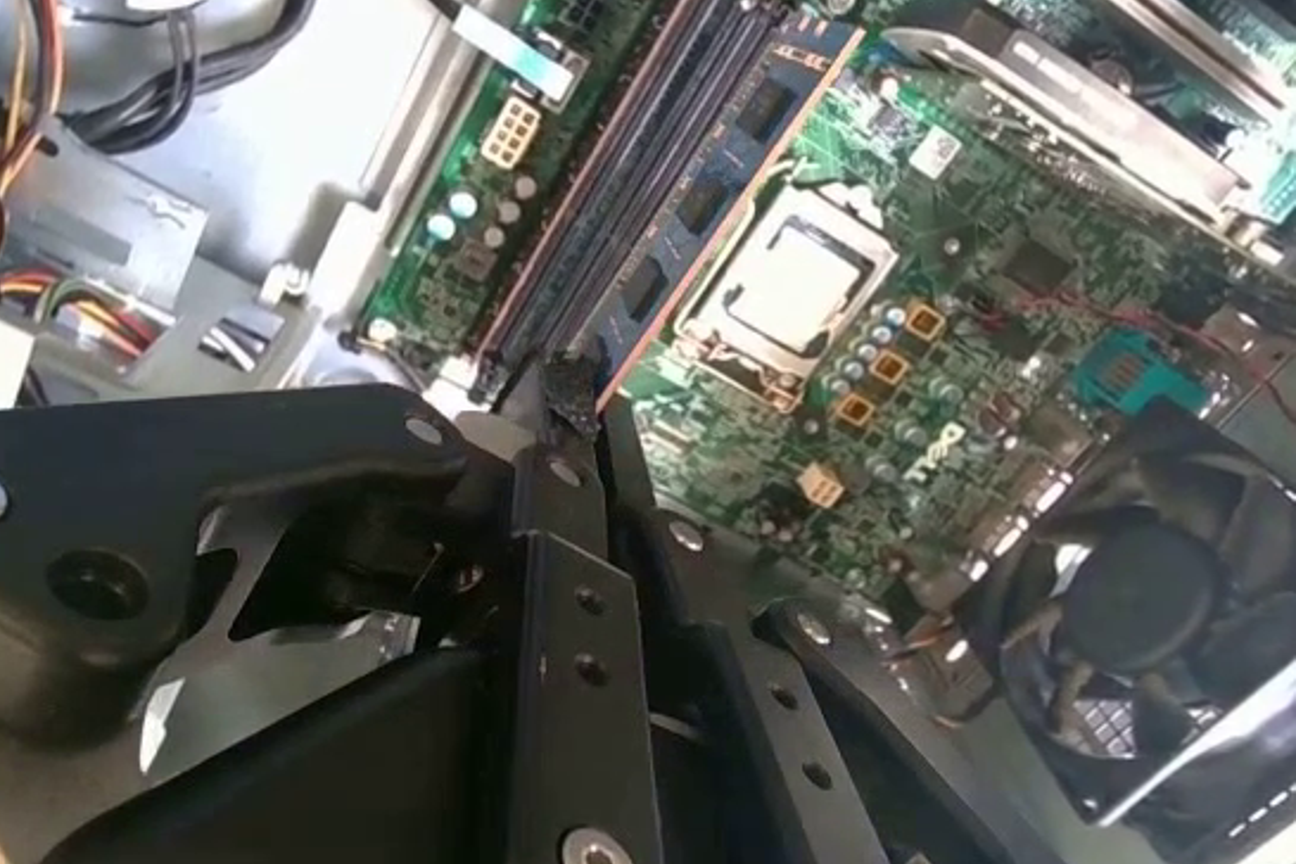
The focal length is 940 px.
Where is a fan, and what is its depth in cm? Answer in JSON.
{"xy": [1140, 611], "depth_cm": 24.9}
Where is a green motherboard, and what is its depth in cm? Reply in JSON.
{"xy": [1019, 331], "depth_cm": 31.7}
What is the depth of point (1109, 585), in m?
0.261
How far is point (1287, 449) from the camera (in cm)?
25.7
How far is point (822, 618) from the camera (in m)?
0.119
